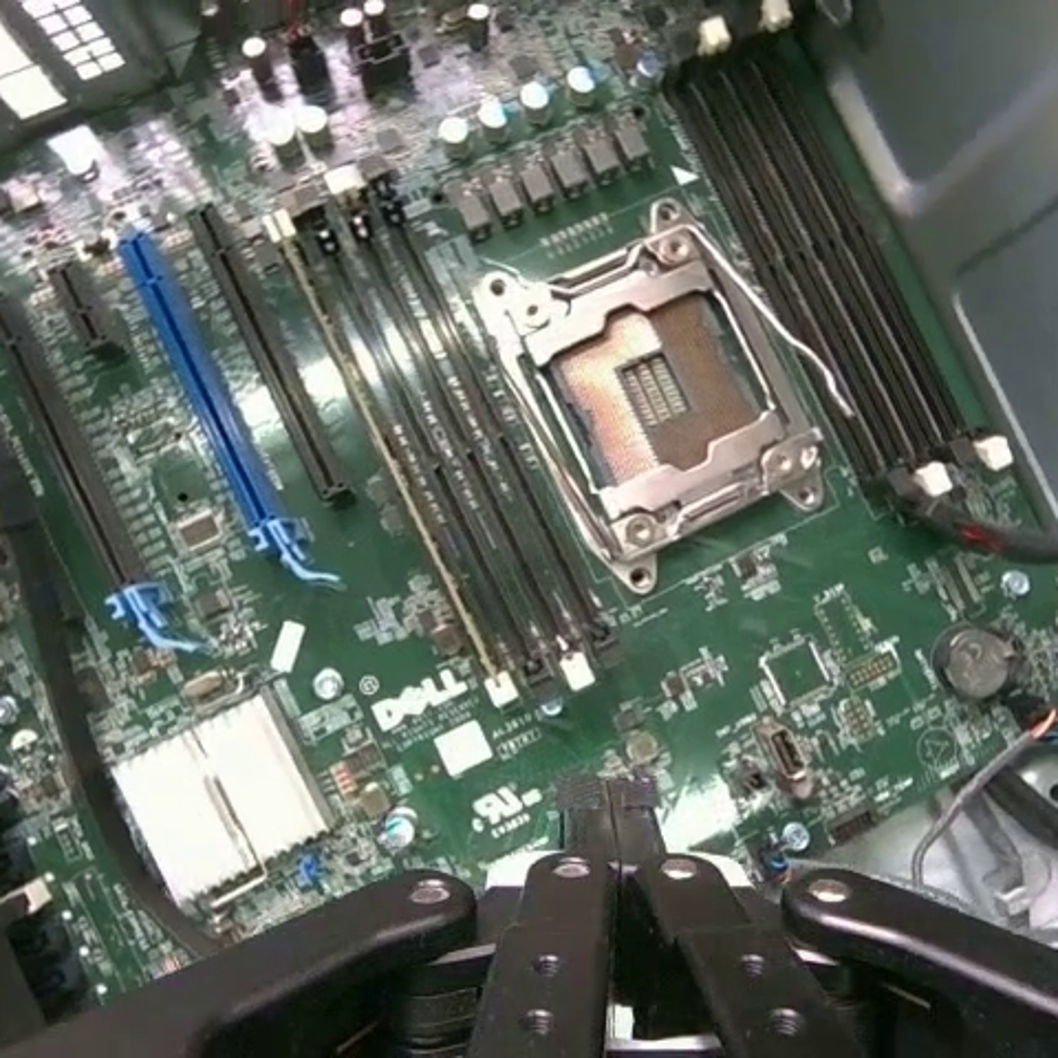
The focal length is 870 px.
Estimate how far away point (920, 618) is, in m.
0.26
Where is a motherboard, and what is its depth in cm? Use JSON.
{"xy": [466, 375], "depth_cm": 25.0}
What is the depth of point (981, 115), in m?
0.22
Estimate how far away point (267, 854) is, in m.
0.23
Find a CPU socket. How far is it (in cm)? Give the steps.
Location: (662, 408)
Opposite edges: (589, 265), (718, 518)
Span in pixels = sqrt((718 - 589)**2 + (518 - 265)**2) = 284 px
Real span ~ 8.3 cm
Depth = focal length * real span / span in pixels = 870 * 8.3 / 284 = 25.4 cm
